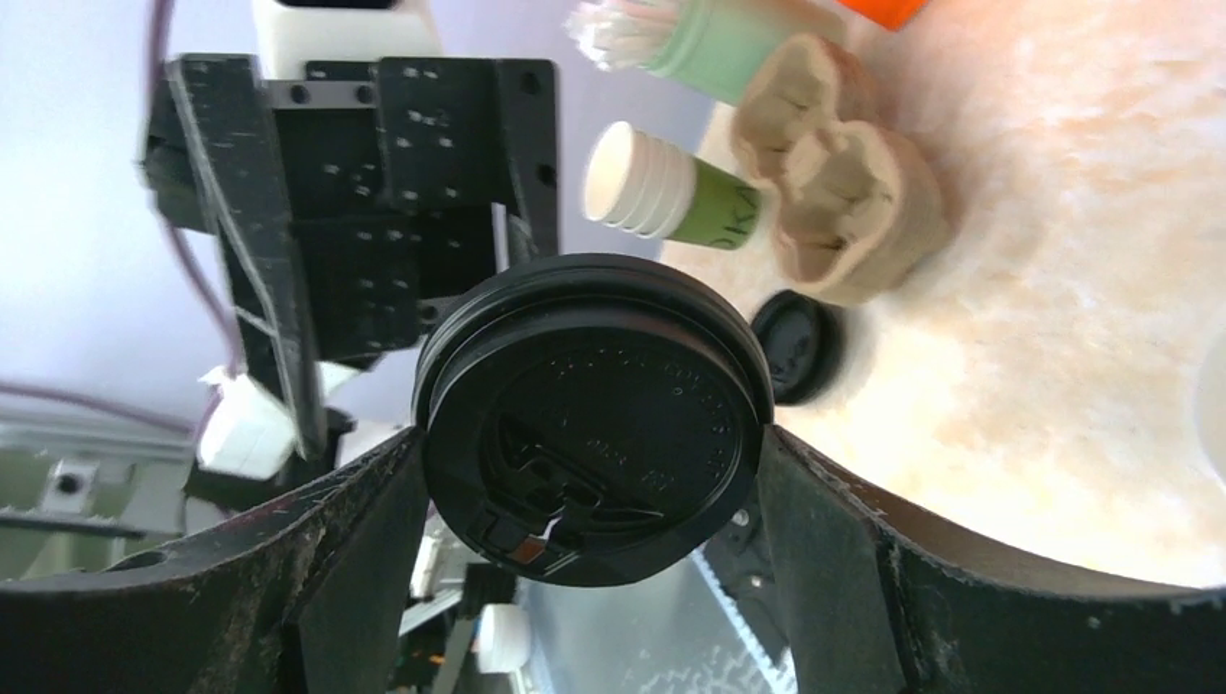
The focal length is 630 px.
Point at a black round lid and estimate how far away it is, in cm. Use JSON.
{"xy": [798, 331], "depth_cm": 49.0}
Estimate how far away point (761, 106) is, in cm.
51.2
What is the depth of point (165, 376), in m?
0.713
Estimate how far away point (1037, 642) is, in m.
0.054
